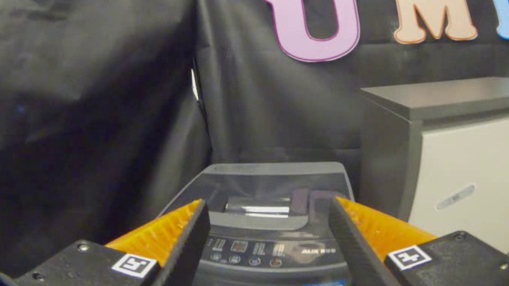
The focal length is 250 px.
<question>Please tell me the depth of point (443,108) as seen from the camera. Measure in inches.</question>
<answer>9.4 in.</answer>
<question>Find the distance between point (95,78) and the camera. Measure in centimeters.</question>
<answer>37.9 cm.</answer>
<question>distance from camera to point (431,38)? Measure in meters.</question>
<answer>0.475 m.</answer>
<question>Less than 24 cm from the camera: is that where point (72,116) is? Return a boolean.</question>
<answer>False</answer>
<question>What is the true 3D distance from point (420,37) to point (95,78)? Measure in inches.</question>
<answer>30.5 in.</answer>
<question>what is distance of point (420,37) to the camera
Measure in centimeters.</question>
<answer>48.6 cm.</answer>
